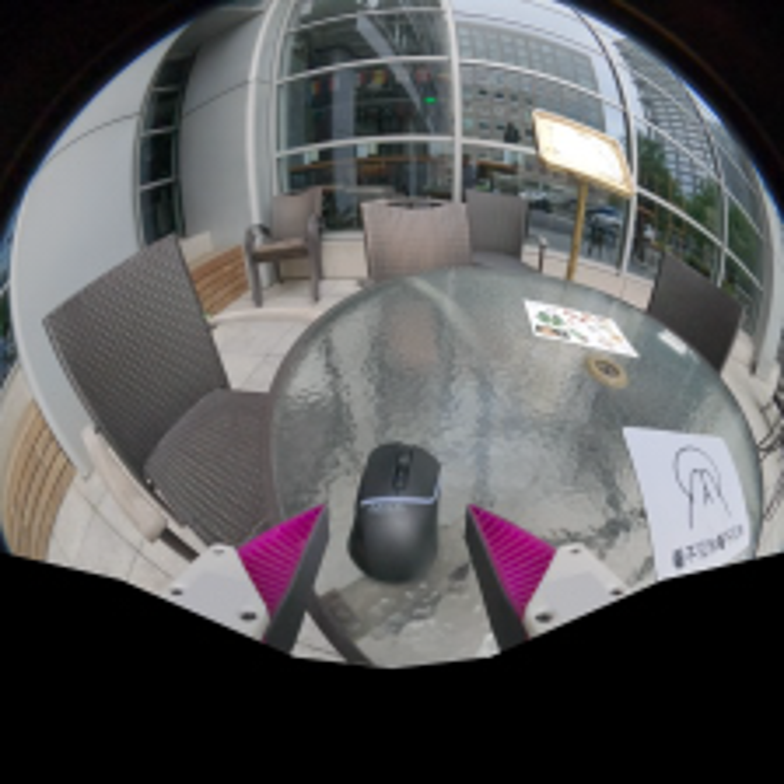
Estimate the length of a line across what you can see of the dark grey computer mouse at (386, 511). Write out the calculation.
Actual size ~ 5.5 cm
Endpoints: (353, 509), (434, 515)
Size in pixels = sqrt((434 - 353)**2 + (515 - 509)**2) = 81 px
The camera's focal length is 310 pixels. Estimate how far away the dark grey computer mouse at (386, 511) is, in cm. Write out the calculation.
Distance = focal length * actual size / size in pixels = 310 * 5.5 / 81 = 21.0 cm
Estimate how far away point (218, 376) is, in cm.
90.5
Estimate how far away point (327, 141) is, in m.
2.174
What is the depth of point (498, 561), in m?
0.098
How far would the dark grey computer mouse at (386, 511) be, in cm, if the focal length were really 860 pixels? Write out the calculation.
Distance = focal length * actual size / size in pixels = 860 * 5.5 / 81 = 58.4 cm
